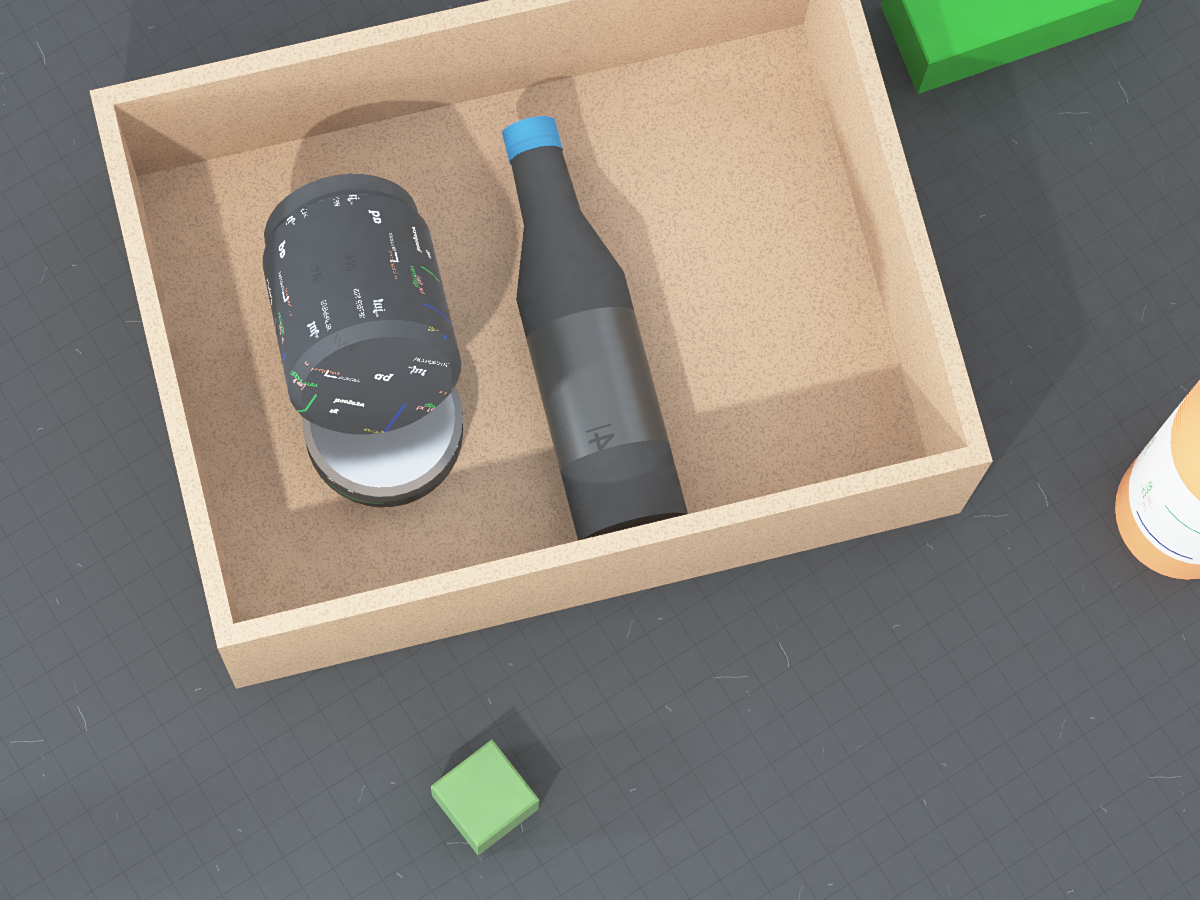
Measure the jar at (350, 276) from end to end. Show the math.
True size ≈ 13.6 cm
Opposite edges: (326, 177), (387, 430)
Size in the image = √((387 - 326)² + (430 - 177)²) = 260 px
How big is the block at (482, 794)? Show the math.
True size ≈ 4.3 cm
Opposite edges: (459, 764), (510, 830)
Size in the image = √((510 - 459)² + (830 - 764)²) = 83 px
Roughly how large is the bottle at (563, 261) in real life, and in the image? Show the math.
True size ≈ 23.4 cm
Opposite edges: (526, 119), (632, 526)
Size in the image = √((632 - 526)² + (526 - 119)²) = 421 px
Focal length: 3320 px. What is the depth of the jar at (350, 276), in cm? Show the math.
Depth = focal length · true size / size in the image = 3320 · 13.6 / 260 = 173.7 cm
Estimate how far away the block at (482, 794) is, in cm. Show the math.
Depth = focal length · true size / size in the image = 3320 · 4.3 / 83 = 172.0 cm
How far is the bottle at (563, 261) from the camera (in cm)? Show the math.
Depth = focal length · true size / size in the image = 3320 · 23.4 / 421 = 184.5 cm
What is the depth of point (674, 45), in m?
1.833
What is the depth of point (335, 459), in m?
1.750
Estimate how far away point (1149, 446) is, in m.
1.718
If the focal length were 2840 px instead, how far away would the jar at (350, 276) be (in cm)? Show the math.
Depth = focal length · true size / size in the image = 2840 · 13.6 / 260 = 148.6 cm
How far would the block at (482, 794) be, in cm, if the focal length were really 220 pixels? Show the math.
Depth = focal length · true size / size in the image = 220 · 4.3 / 83 = 11.4 cm
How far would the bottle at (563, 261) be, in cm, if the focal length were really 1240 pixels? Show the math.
Depth = focal length · true size / size in the image = 1240 · 23.4 / 421 = 68.9 cm
